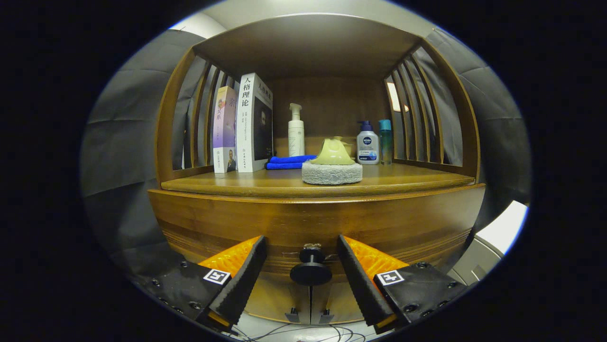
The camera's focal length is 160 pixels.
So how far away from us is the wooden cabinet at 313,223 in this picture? about 0.14 m
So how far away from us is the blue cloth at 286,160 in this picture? about 0.34 m
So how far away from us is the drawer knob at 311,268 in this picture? about 0.10 m
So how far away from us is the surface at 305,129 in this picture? about 0.48 m
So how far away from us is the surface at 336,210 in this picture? about 0.14 m
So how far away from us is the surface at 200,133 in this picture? about 0.30 m
